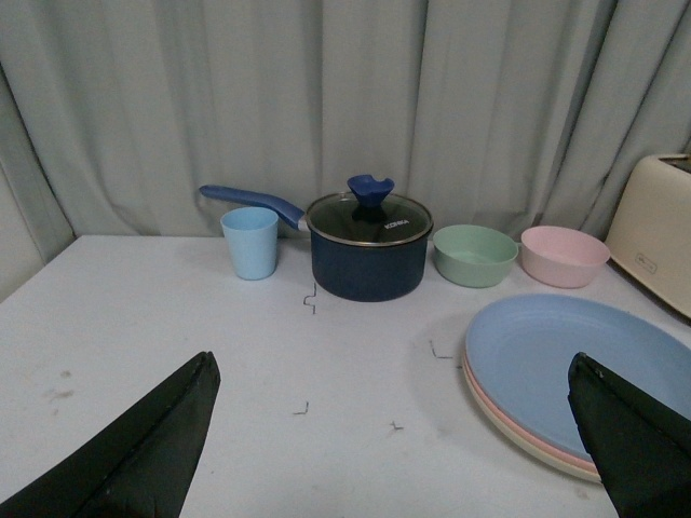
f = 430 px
The arm's lateral step to align the jaws with the blue plate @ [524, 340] is 195 mm right.
The blue plate sits 488 mm from the camera.
